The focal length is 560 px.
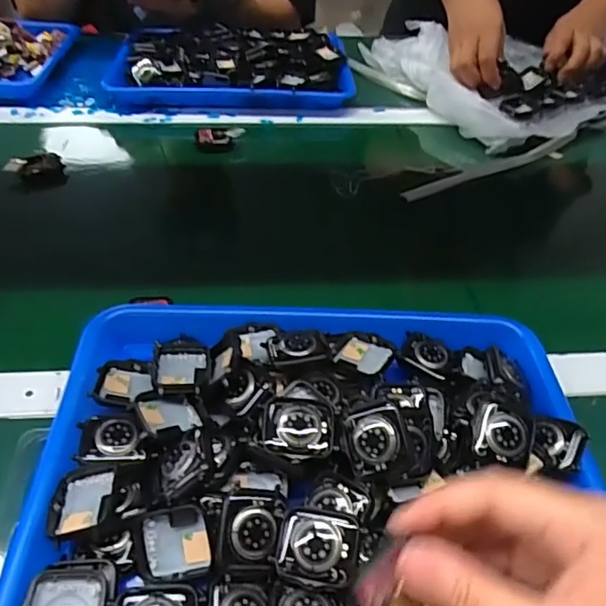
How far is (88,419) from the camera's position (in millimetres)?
344

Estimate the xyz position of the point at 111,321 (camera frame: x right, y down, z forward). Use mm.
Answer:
(-136, 13, 394)

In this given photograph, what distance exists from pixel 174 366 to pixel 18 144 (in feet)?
5.044

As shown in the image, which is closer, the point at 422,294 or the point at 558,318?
the point at 558,318

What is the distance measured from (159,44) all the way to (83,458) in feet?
2.282

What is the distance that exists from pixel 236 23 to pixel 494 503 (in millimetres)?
865

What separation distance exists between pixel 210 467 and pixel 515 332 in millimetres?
248

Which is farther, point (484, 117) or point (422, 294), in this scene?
point (422, 294)

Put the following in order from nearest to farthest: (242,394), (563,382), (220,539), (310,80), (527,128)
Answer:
(220,539)
(242,394)
(563,382)
(527,128)
(310,80)

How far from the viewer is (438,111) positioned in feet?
2.376

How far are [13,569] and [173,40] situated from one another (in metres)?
0.770

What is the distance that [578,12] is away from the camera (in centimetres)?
79.1

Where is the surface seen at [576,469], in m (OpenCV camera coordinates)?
(0.163, 0.099, 0.331)

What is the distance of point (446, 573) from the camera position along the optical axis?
20.5 cm

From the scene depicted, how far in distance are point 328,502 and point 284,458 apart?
3.4 centimetres

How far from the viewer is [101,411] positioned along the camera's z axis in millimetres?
352

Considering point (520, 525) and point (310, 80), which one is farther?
point (310, 80)

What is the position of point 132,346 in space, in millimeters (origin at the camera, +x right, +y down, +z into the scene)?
(-126, 32, 410)

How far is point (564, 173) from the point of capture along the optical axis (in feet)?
3.251

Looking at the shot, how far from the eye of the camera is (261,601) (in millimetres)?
280

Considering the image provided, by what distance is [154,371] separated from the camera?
1.174 feet

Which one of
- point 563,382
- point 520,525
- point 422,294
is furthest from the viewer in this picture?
point 422,294

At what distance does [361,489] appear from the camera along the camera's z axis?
0.997 feet
